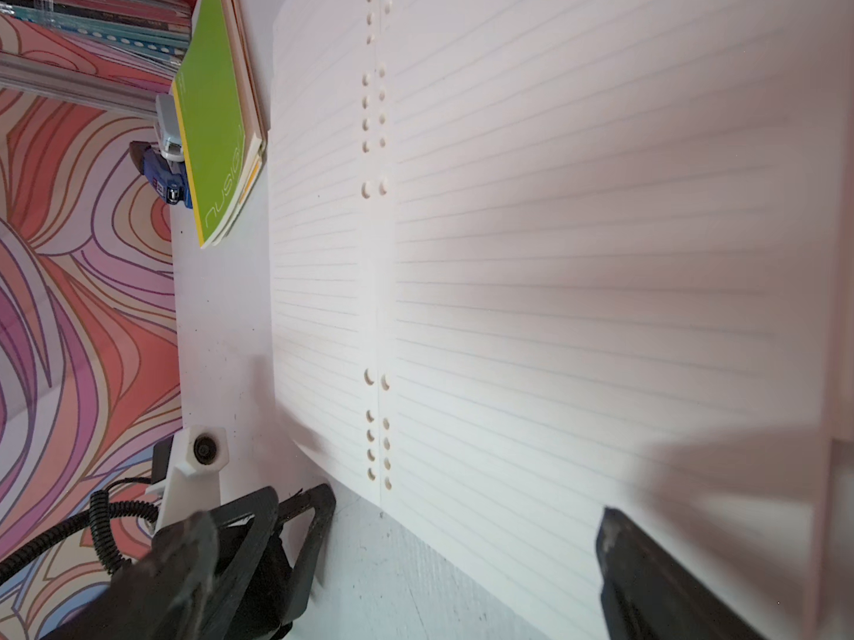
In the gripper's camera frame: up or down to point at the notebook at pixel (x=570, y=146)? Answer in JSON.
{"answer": "up"}

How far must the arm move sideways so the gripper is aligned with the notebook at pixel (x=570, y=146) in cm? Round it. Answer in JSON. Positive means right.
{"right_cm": 5}

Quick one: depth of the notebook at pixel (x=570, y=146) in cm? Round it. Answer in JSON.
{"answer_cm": 12}

